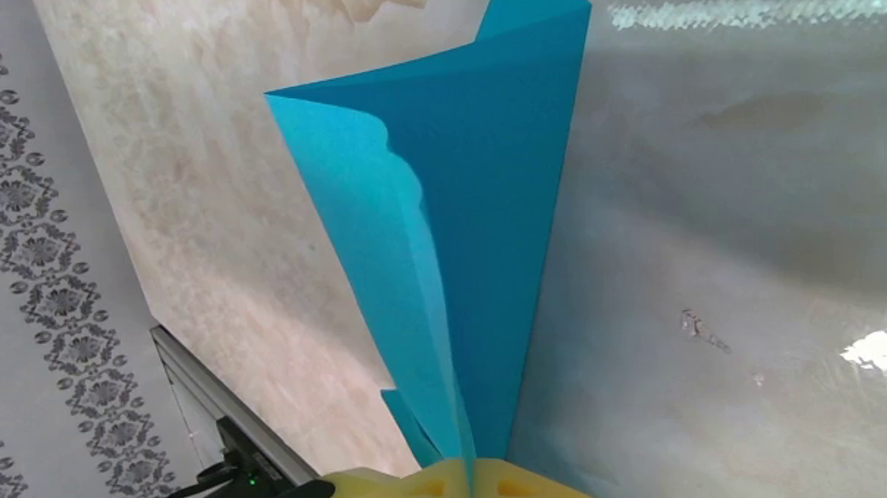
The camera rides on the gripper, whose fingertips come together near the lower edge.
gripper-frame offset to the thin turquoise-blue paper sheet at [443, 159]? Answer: 0.6cm left, 4.3cm up, 4.2cm forward.
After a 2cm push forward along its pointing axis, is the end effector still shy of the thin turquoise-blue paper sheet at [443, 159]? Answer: Yes.
